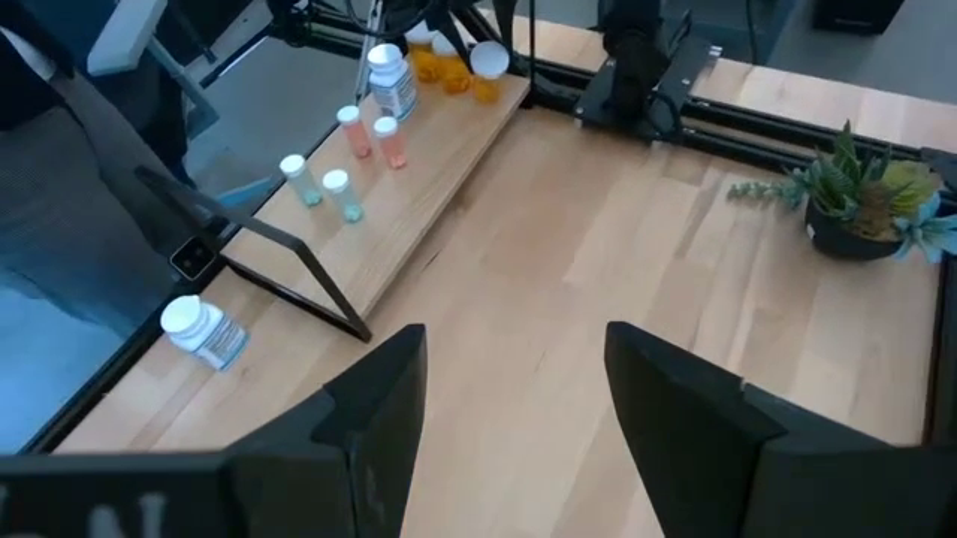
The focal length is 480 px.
depth of the cap @ (337, 178) (cm): 50
the white bottle @ (207, 335) z distance from camera (cm): 47
width across the white bottle @ (207, 335) (cm): 5
the white bottle @ (207, 335) real-world length (cm): 9
